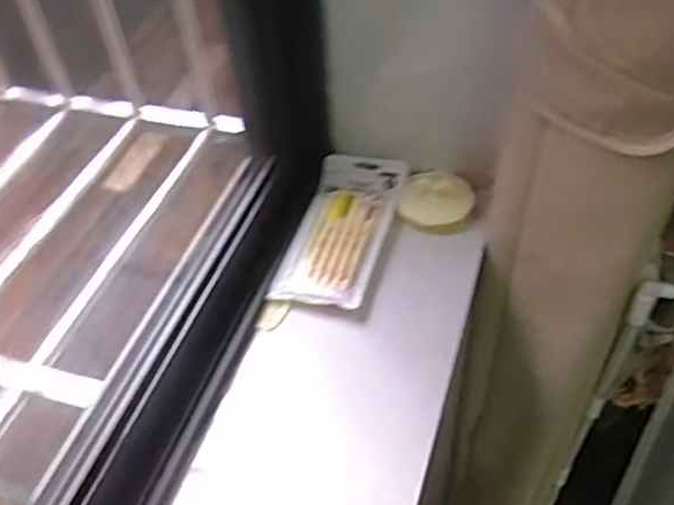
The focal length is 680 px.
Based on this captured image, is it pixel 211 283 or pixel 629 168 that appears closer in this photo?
pixel 629 168

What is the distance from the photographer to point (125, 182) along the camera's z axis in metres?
0.876

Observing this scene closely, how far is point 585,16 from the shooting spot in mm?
487

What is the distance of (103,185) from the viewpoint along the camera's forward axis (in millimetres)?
886

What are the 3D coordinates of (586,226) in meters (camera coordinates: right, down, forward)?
(0.212, -0.022, 0.584)

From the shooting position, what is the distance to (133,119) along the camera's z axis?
0.945 metres

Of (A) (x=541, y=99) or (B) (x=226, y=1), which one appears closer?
(A) (x=541, y=99)

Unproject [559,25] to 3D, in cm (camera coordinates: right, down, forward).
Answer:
(16.0, -16.3, 50.3)

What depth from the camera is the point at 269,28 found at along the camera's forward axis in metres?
0.631

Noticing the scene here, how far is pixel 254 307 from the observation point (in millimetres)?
637

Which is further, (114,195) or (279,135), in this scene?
(114,195)

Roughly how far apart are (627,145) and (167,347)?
1.297 feet

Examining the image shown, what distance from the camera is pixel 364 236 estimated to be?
0.674 m

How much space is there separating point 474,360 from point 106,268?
1.416ft

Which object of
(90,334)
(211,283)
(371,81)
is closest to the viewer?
(211,283)

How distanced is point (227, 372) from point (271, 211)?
0.176 meters

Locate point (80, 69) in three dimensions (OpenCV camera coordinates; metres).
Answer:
(-0.351, -0.249, 0.937)

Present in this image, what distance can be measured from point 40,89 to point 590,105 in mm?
774

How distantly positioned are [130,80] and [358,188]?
1.220 feet

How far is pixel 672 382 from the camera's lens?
67.8 centimetres

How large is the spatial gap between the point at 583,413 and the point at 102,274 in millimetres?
537

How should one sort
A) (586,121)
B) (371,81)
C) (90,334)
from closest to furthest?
1. (586,121)
2. (90,334)
3. (371,81)

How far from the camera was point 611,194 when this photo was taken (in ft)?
1.818
